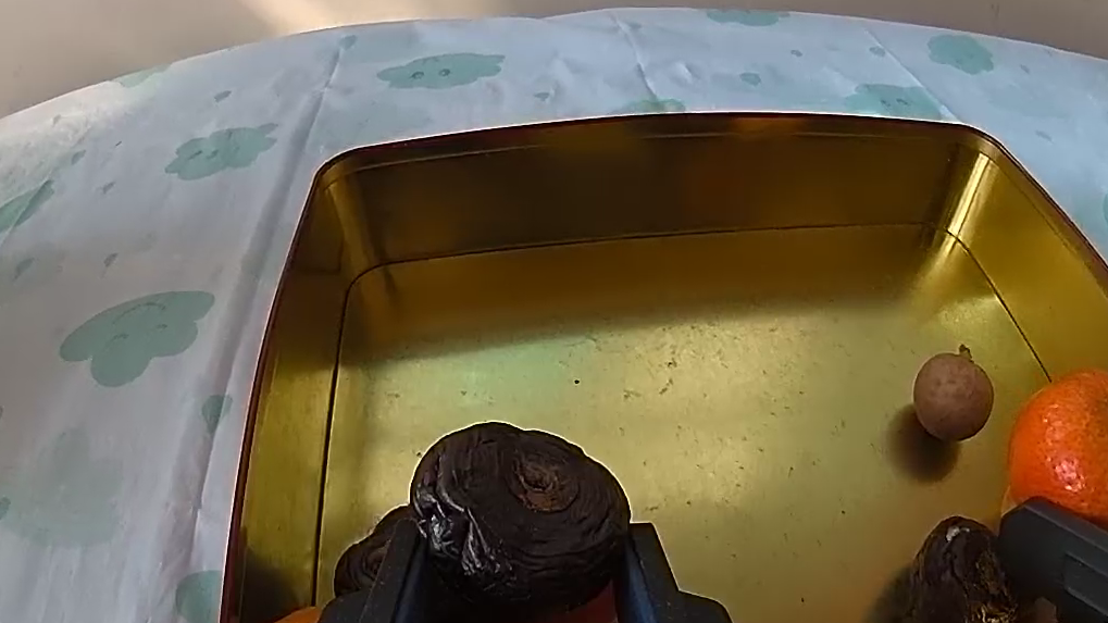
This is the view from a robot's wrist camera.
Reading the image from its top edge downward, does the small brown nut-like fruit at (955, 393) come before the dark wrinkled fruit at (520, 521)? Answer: yes
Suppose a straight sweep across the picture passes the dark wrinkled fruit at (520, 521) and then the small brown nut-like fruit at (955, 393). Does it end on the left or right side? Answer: right
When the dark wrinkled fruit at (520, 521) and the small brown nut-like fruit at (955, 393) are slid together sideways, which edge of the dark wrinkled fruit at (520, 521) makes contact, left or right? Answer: right
